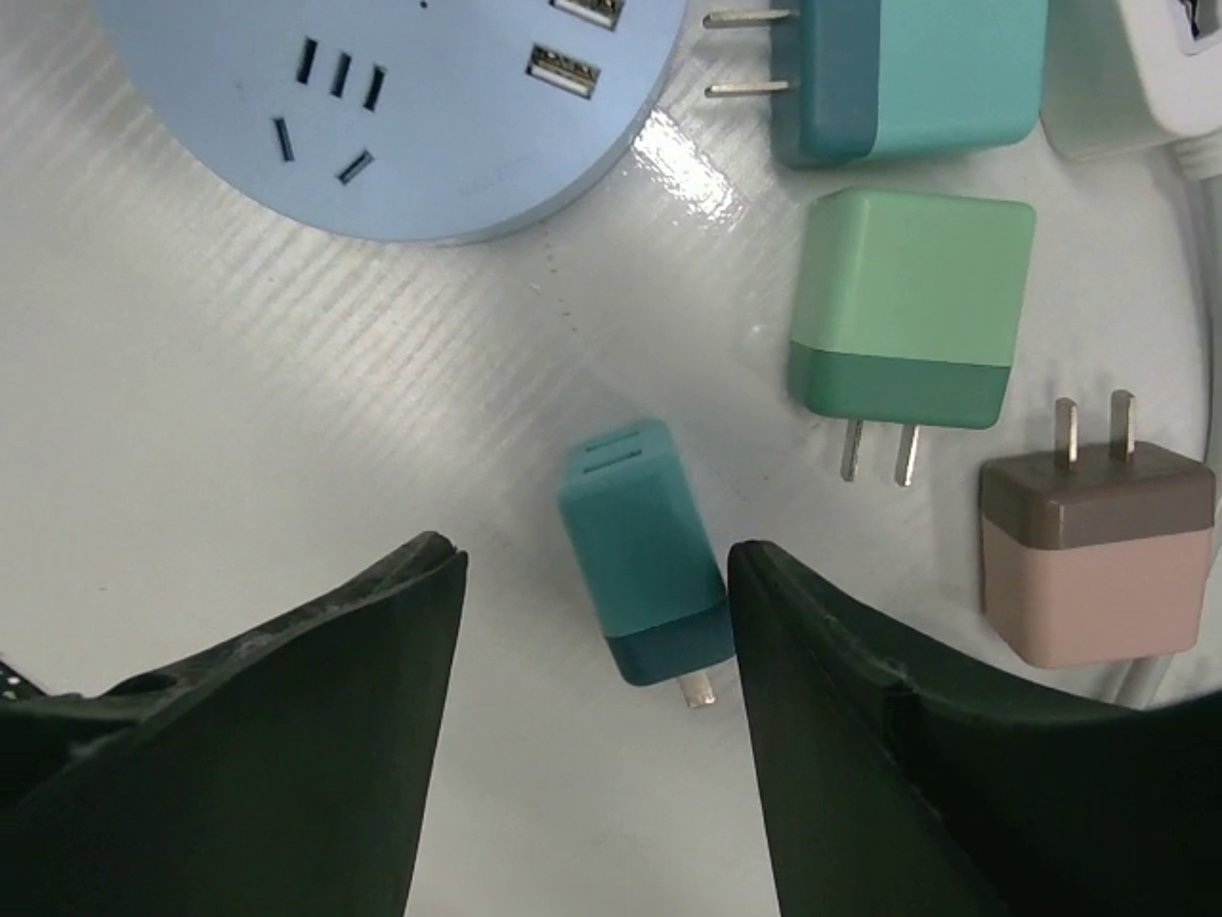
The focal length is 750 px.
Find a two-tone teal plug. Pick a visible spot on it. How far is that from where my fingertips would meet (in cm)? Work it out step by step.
Where the fingertips would meet: pixel (593, 546), depth: about 14.9 cm
Two-tone teal plug: pixel (631, 514), depth: about 14.3 cm
Ahead = object depth - fingertip depth = 14.3 - 14.9 = -0.6 cm
Right of the fingertips: about 0.7 cm
Down from the fingertips: about -0.7 cm
Straight-line distance = sqrt(ahead^2 + right^2 + down^2) = sqrt((-0.6)^2 + 0.7^2 + (-0.7)^2) = 1.2 cm
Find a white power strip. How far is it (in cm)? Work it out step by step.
Position in the image: (375, 119)
Edges: (163, 120), (642, 120)
Span in the image = 642 - 163 = 479 px
True span: about 8.6 cm
Distance = focal length * true span / span in the image = 750 * 8.6 / 479 = 13.5 cm
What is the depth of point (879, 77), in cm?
13.4
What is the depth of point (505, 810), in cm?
21.1
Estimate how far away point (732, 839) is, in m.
0.214
